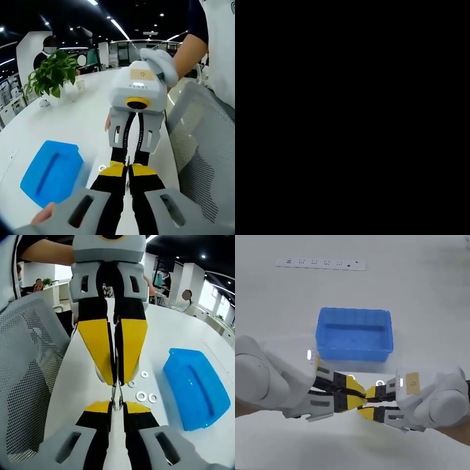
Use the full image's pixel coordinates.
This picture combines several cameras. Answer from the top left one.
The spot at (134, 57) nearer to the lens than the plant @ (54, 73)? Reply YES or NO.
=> NO
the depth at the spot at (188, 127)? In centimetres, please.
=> 24.9 centimetres from the camera.
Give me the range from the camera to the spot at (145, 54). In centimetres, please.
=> I'd say 10.6 centimetres.
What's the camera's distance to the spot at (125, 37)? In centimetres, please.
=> 474.9 centimetres or so.
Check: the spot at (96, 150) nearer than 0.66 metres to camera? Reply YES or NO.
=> YES
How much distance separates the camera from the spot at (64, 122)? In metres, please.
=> I'd estimate 0.412 metres.
